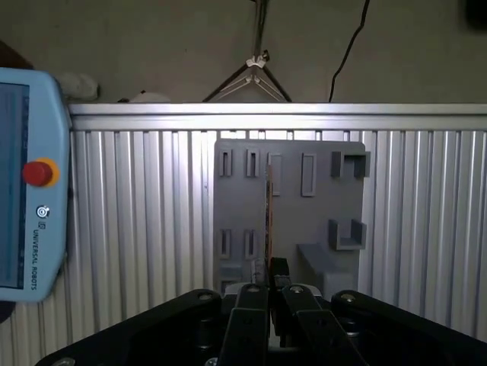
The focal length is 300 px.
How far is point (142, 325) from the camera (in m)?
0.095
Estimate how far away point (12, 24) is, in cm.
114.3
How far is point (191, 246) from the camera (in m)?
0.426
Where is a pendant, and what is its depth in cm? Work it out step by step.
Location: (30, 198)
Endpoints: (35, 71), (35, 301)
Size in the image = 301 - 71 = 230 px
Actual size ≈ 29.0 cm
Depth = focal length × actual size / size in the image = 300 × 29.0 / 230 = 37.8 cm
